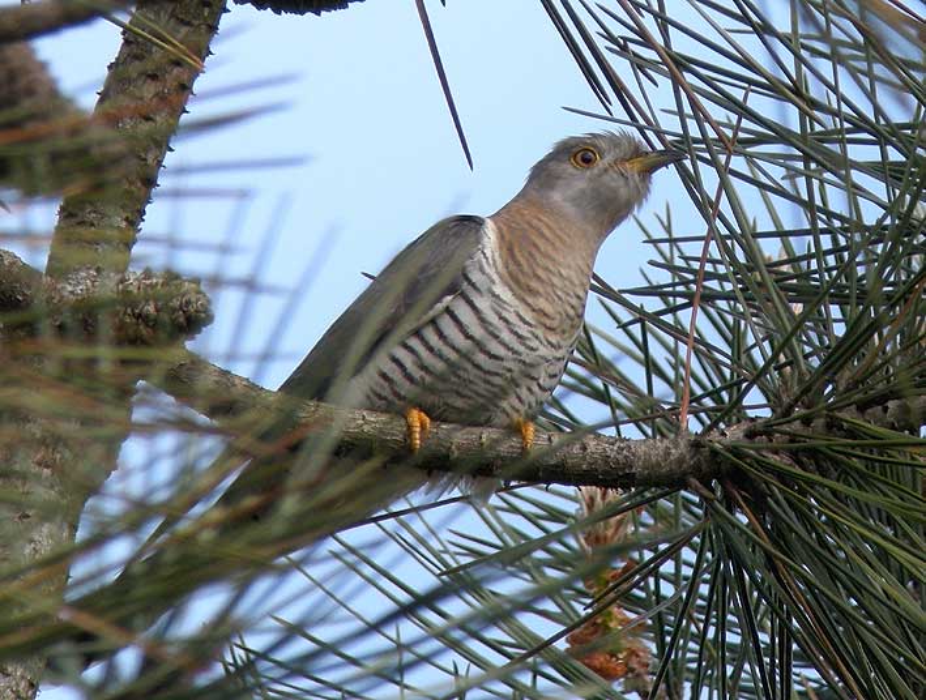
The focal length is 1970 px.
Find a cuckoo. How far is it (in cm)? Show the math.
Pixel: (438, 348)
Endpoints: (88, 661), (678, 154)
Apparent size = sqrt((678 - 88)**2 + (661 - 154)**2) = 778 px
True size ~ 29.0 cm
Distance from the camera = focal length * true size / apparent size = 1970 * 29.0 / 778 = 73.4 cm
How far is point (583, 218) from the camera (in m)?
0.87
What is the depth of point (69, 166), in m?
0.40
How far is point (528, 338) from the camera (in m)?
0.74
